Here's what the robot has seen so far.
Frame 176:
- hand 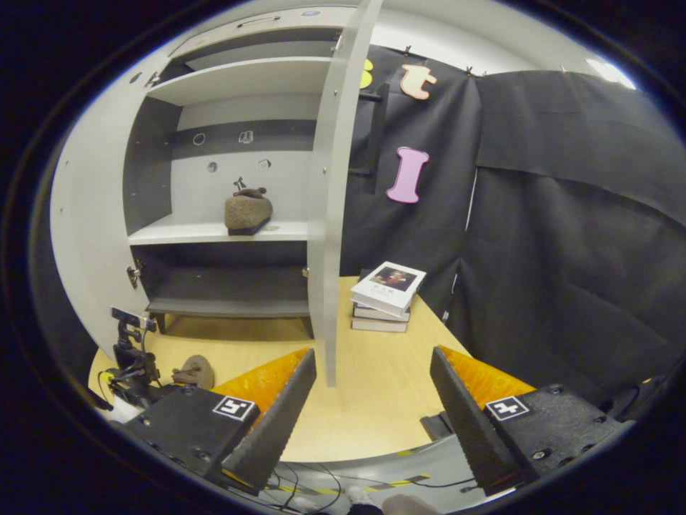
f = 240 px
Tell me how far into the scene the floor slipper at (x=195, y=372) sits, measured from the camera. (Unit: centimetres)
34.2 cm from the camera.
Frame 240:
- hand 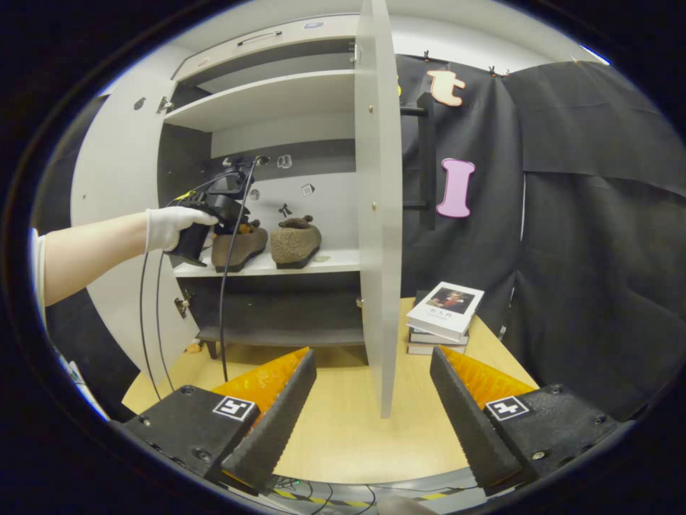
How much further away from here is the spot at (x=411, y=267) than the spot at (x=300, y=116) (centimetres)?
About 39.8 cm.
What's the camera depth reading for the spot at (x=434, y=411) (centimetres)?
Somewhere near 35.7 cm.
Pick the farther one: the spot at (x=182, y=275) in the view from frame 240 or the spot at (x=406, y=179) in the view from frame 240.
The spot at (x=406, y=179) in the view from frame 240 sits farther back.
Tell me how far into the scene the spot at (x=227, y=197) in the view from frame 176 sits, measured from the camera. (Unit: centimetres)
That's 65.2 cm.
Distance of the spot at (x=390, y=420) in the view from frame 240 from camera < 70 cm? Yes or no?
Yes.
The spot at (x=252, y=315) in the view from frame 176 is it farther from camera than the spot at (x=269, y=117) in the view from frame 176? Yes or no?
No.
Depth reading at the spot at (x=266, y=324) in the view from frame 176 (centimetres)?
Approximately 62.4 cm.
